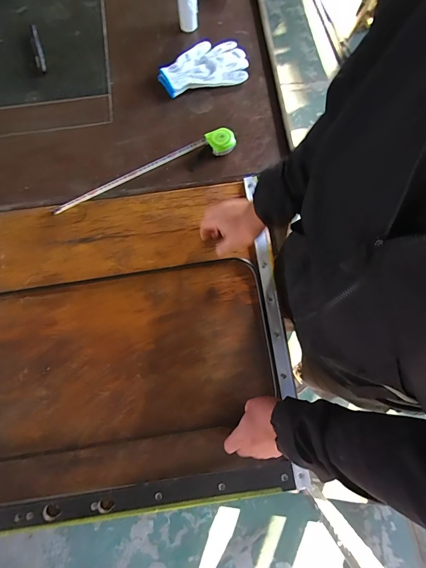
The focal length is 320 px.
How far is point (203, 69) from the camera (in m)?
0.771
